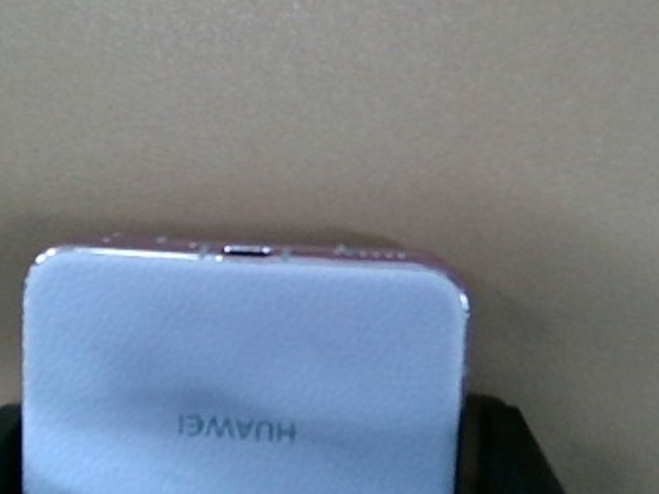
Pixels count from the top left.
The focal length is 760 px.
In this image, the depth of the pale lilac-white phone seen at column 244, row 451 is roughly twelve centimetres.
